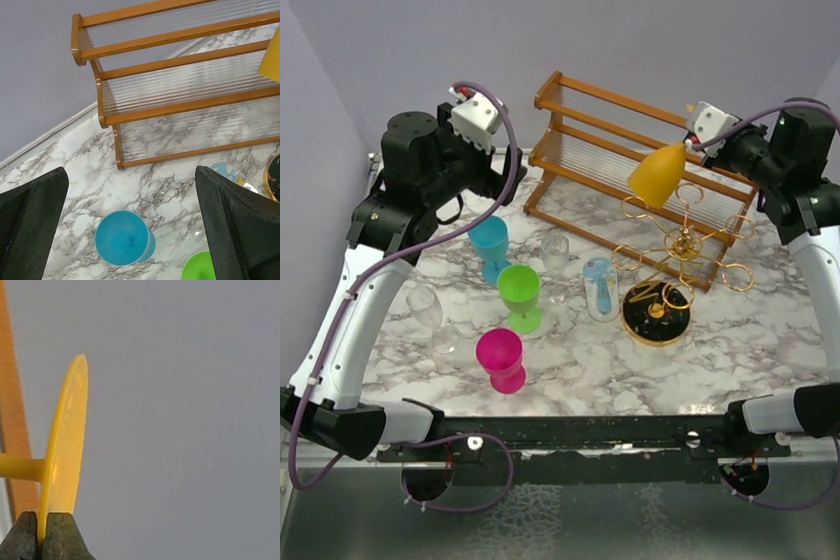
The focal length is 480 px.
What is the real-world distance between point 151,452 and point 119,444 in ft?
0.127

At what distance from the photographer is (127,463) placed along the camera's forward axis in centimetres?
57.7

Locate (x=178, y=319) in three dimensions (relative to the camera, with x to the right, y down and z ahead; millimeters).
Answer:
(36, -98, 491)

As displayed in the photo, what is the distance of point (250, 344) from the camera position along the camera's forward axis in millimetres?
481

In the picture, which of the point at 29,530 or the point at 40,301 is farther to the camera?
the point at 40,301

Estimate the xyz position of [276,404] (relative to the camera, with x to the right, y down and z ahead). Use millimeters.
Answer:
(132, -14, 497)

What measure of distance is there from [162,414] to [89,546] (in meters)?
0.232

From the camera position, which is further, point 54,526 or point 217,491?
point 217,491

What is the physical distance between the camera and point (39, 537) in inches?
4.57

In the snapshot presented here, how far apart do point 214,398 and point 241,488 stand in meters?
0.108

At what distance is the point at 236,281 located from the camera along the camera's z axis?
1.522 feet

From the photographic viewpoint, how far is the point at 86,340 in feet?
1.733

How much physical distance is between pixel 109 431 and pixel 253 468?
16.5 cm

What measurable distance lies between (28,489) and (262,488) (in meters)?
0.308

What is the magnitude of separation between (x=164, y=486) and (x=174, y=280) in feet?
0.757

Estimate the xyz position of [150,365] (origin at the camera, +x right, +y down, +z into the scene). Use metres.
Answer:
(0.009, -0.056, 0.519)

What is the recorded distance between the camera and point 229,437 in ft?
1.721

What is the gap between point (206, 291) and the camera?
0.474m

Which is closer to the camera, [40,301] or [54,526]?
[54,526]

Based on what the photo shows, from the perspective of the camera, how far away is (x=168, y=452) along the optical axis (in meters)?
0.554

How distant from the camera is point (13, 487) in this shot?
300mm
